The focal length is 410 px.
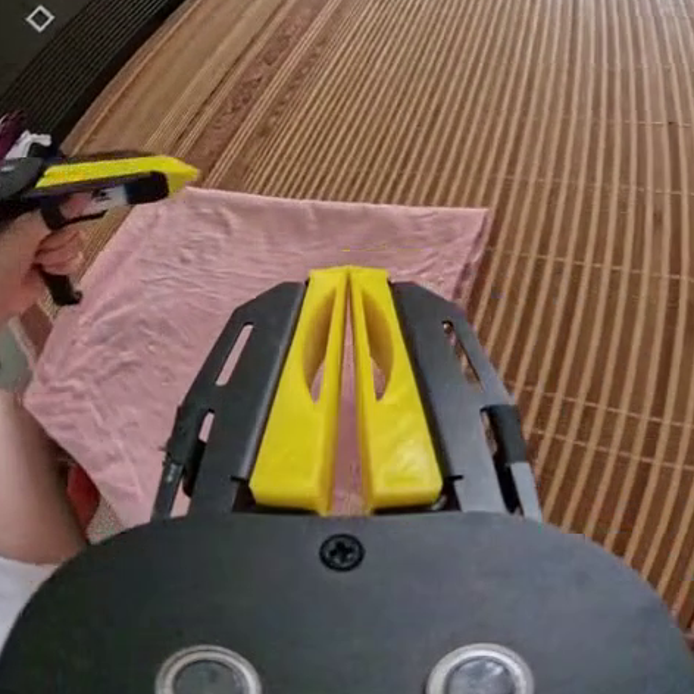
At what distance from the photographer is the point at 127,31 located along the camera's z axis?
1338 millimetres

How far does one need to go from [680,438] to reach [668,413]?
0.067 ft

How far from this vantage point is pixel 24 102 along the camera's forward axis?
46.28 inches

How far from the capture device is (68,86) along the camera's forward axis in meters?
1.277

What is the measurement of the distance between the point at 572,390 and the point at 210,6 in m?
1.471

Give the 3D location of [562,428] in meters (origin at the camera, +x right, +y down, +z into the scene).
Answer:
(0.156, 0.067, 0.288)

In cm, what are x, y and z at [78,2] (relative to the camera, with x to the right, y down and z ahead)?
(-120.1, -137.9, 111.9)

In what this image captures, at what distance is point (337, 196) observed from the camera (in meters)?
0.471

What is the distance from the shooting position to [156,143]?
755 mm

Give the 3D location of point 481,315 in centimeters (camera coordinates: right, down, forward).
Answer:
(11.3, -2.3, 34.2)

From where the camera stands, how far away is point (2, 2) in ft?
2.939

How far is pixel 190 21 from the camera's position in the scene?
1.033 metres

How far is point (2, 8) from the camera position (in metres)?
0.910

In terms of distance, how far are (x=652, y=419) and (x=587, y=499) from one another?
0.233 feet

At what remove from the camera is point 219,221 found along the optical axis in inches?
20.16
